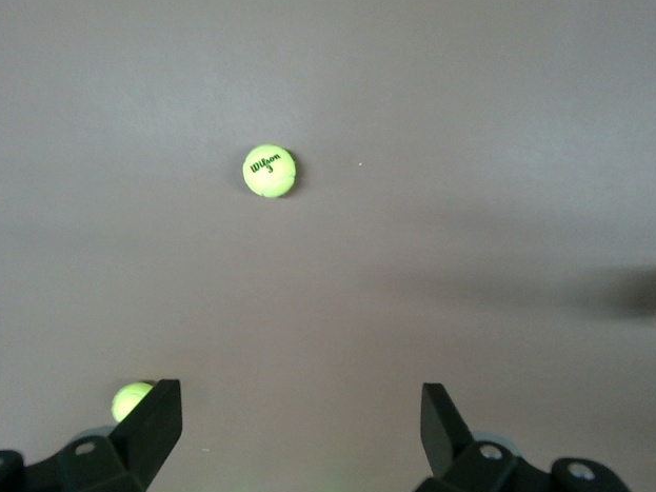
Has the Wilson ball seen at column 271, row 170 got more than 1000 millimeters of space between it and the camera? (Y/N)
N

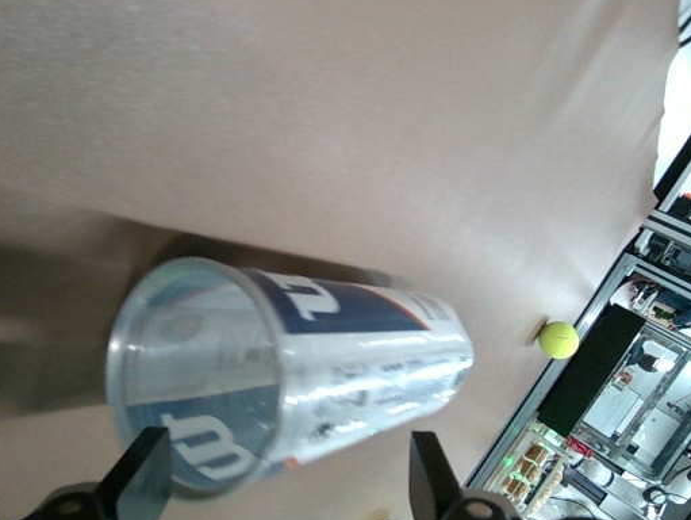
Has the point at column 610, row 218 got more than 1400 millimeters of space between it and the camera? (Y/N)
N

